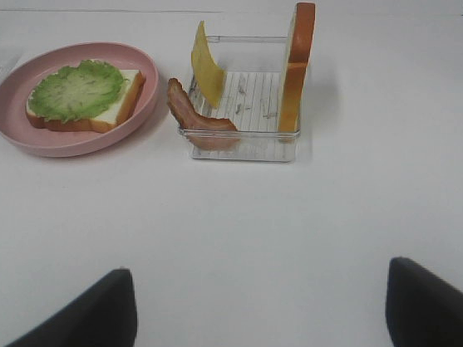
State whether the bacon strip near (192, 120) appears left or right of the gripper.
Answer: Left
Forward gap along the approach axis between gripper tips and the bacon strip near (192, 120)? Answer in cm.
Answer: Roughly 34.5 cm
